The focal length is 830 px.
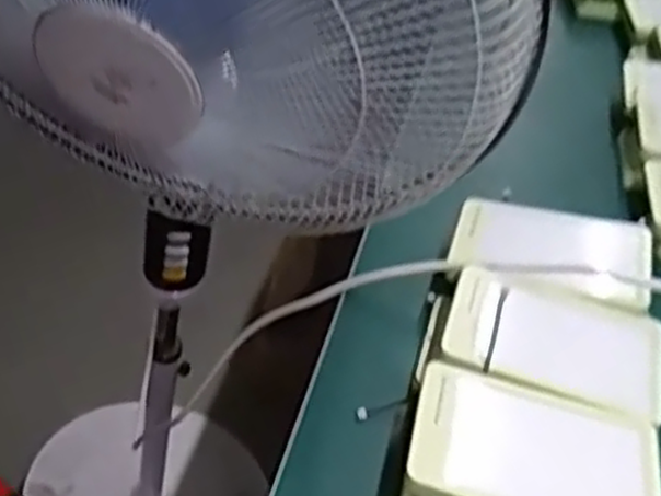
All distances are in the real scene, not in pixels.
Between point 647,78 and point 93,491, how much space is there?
896 millimetres

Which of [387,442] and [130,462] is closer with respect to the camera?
[387,442]

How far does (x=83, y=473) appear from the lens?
1214 mm

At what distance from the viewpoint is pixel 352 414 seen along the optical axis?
1.819 ft

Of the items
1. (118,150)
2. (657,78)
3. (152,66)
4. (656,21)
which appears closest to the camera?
(152,66)

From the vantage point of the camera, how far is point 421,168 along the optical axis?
59.2 centimetres

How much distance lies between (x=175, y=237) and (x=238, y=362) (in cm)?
63.7

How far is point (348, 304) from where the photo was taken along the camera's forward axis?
2.117 ft

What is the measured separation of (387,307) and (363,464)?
149 mm

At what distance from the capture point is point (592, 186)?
4.087 ft

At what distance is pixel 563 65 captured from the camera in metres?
1.179

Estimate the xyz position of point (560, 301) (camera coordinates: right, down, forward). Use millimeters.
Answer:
(157, 39, 638)

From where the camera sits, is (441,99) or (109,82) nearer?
(109,82)

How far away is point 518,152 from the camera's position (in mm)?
1235

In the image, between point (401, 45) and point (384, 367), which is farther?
point (384, 367)

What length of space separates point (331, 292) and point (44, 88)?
269mm

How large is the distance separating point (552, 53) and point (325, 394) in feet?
2.451

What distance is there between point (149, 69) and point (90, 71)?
0.119ft

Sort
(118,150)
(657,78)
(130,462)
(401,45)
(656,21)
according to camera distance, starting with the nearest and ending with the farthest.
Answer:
(401,45) → (118,150) → (657,78) → (656,21) → (130,462)

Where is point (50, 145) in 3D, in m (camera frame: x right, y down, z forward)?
(-0.237, -0.089, 0.681)

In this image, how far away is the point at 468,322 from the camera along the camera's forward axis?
0.617 metres

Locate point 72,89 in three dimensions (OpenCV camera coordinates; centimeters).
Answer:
(-15.0, -9.3, 47.0)

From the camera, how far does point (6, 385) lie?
991 mm
